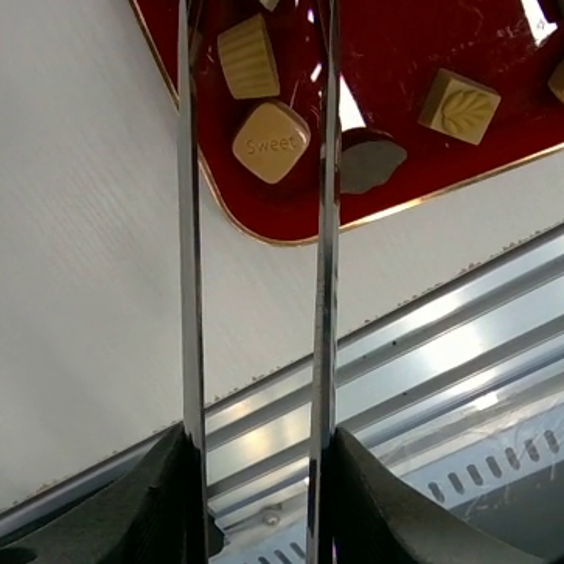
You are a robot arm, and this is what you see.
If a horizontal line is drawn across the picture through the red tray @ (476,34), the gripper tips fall below it.
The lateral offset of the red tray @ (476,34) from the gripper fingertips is 78 millimeters to the right.
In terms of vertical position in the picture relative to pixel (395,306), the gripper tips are further down.
